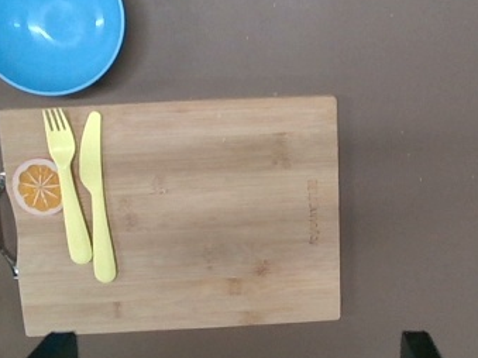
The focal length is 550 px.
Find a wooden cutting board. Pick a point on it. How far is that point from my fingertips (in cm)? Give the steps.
Where the fingertips would meet: at (240, 343), depth ≈ 16.4 cm
Wooden cutting board: at (222, 188), depth ≈ 54.6 cm
Ahead = object depth − fingertip depth = 54.6 − 16.4 = 38.2 cm
Right of the fingertips ≈ -4.3 cm
Down from the fingertips ≈ -1.1 cm
Total distance = √(ahead² + right² + down²) = √(38.2² + (-4.3)² + (-1.1)²) = 38.5 cm
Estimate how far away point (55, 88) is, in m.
0.496
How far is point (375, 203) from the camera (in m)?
0.571
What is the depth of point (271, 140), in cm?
54.0
